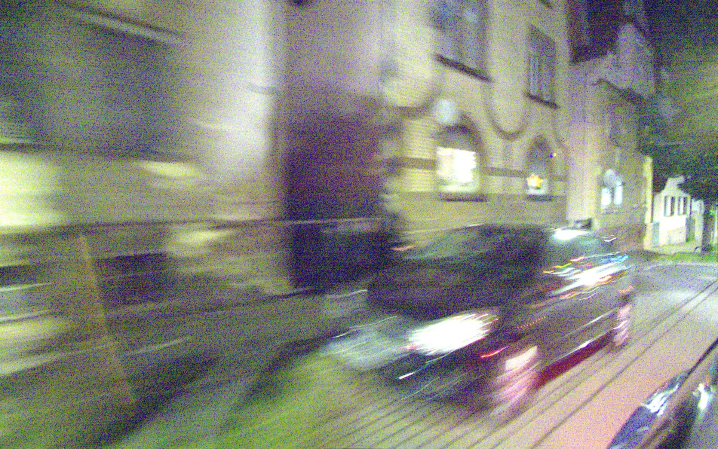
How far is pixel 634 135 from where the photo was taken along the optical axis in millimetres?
18338

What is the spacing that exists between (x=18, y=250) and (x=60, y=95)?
1668 millimetres

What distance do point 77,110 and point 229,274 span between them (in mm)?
2626

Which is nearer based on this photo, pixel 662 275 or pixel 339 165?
pixel 339 165

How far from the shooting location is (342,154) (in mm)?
9129

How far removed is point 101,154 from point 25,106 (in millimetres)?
828

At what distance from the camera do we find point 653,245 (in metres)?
21.1

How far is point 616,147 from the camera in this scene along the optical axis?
16474mm

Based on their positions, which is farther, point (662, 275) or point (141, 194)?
point (662, 275)

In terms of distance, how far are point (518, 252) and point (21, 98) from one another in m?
6.36

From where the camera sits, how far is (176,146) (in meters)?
5.04

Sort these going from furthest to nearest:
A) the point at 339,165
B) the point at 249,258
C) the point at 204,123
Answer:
the point at 339,165
the point at 249,258
the point at 204,123

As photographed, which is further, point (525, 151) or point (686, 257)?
point (686, 257)

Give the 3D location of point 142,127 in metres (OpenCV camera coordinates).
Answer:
(-2.75, -1.15, 4.82)

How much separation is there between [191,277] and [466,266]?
364 centimetres

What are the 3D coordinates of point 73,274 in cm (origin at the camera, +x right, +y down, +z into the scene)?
(-315, 58, 417)

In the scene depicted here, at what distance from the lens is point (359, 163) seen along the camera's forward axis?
8.62m

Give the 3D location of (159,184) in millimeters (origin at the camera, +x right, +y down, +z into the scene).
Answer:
(-2528, -441, 4806)

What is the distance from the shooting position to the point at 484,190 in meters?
9.86

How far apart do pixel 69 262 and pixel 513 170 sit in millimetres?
10448

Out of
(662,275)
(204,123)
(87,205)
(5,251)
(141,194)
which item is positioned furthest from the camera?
(662,275)

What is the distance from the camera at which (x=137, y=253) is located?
4559mm

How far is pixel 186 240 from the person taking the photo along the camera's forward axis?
494 cm
